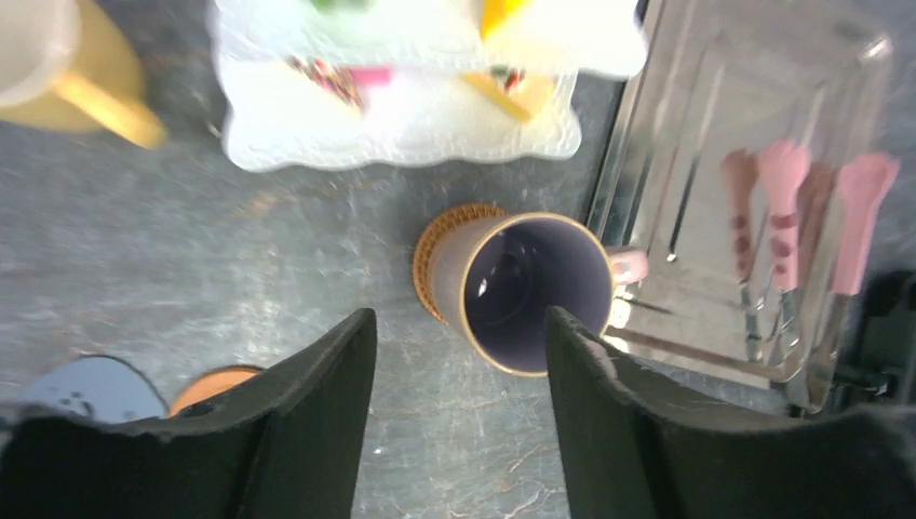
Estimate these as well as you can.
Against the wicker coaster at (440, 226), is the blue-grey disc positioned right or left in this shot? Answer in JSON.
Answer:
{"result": "left"}
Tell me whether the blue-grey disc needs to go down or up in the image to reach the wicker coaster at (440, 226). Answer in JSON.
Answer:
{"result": "up"}
